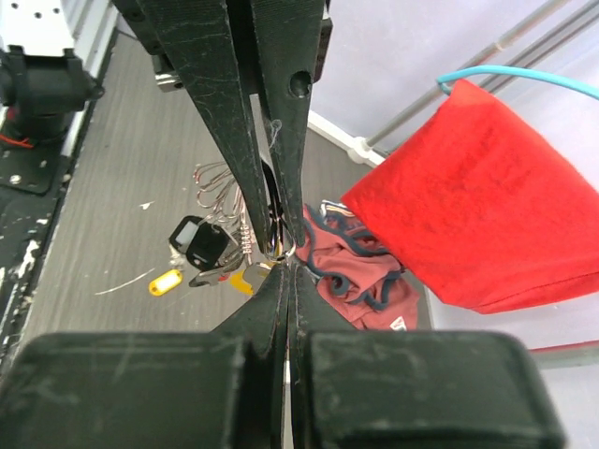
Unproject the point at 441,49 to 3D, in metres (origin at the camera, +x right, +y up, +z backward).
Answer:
(0.297, 0.364, -0.738)

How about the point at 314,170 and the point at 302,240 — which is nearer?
the point at 302,240

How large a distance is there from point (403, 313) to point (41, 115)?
0.627 meters

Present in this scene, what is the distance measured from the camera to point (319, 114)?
2.945 feet

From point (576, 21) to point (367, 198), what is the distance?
53.8cm

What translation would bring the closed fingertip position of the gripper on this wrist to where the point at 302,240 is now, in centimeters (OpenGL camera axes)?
(0.6, 1.2, -2.0)

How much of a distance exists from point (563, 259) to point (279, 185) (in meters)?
0.475

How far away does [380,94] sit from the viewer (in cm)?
84.6

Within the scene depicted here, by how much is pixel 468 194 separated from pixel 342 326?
450 millimetres

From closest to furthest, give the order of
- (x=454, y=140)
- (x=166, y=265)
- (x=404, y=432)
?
(x=404, y=432) < (x=454, y=140) < (x=166, y=265)

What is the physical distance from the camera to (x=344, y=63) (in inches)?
30.35

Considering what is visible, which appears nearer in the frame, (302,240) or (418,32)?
(302,240)

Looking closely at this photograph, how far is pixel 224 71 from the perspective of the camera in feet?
0.372

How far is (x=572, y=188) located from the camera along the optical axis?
0.411 metres

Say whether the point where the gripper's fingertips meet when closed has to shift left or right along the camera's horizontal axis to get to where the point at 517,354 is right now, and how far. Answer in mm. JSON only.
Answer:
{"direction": "right", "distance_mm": 23}

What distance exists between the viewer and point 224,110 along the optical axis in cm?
12.5

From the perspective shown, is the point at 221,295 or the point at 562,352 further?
the point at 221,295

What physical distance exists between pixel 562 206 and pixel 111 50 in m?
0.703

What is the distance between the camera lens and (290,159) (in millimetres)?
141

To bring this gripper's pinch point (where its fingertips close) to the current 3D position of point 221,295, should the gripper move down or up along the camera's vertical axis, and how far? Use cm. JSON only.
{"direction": "down", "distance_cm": 8.1}

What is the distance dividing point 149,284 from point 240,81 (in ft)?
1.424

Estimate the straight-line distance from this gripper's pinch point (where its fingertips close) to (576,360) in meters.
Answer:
0.362

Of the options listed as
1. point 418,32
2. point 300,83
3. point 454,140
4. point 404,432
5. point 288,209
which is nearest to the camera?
point 404,432

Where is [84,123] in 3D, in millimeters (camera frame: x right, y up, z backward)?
(-309, 154, -536)

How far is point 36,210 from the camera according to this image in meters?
0.455

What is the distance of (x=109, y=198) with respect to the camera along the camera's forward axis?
0.512m

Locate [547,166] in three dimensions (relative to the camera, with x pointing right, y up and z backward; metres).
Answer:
(0.284, 0.070, -0.409)
